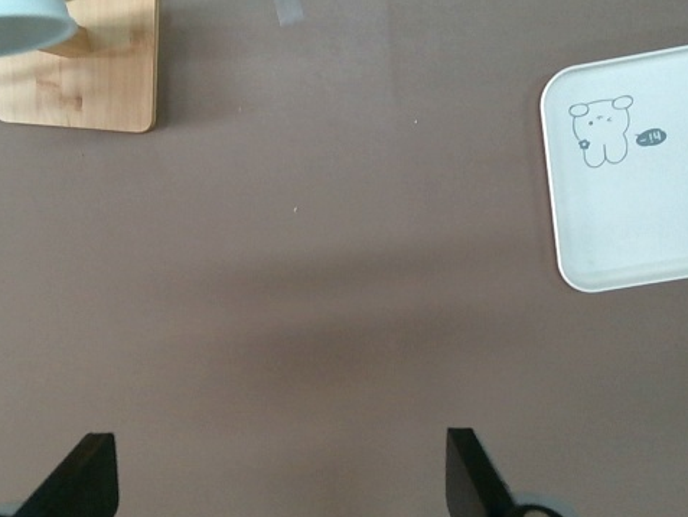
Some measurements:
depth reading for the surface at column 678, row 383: 23.2 inches.
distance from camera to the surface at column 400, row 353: 23.1 inches.
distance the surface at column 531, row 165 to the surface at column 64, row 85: 18.2 inches.
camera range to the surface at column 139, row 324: 23.1 inches.
